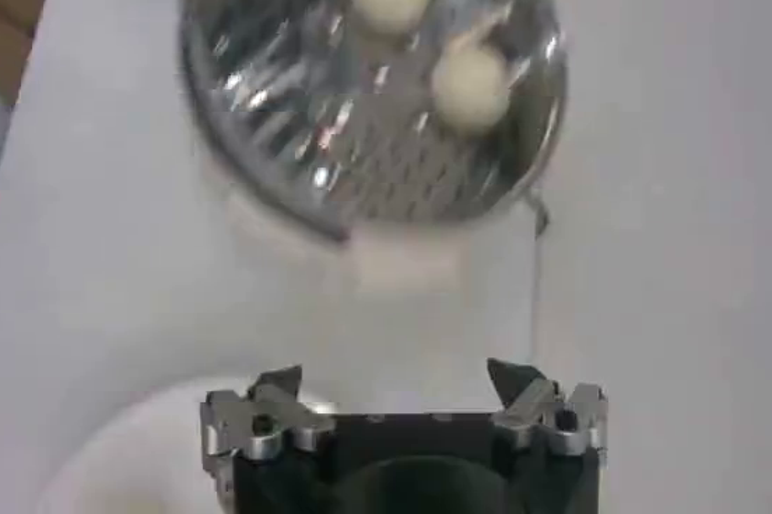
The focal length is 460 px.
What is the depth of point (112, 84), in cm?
44.6
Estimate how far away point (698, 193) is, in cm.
71.5
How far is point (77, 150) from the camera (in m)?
0.425
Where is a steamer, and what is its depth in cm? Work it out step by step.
Location: (347, 141)
Opposite edges: (196, 120), (561, 120)
Span in pixels = 561 - 196 = 365 px
Physical span ≈ 27.3 cm
Depth = focal length * physical span / span in pixels = 460 * 27.3 / 365 = 34.4 cm
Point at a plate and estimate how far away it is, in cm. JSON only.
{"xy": [108, 463], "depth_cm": 38.4}
